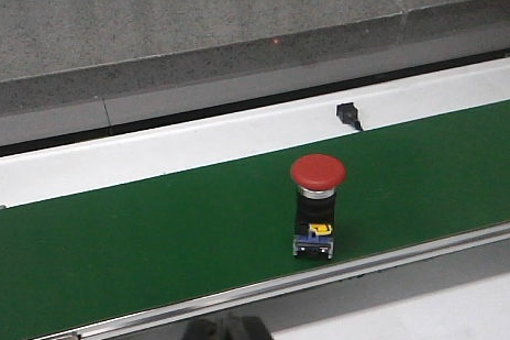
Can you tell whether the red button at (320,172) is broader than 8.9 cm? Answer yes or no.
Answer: no
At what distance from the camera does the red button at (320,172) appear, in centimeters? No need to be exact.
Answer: ~38 cm
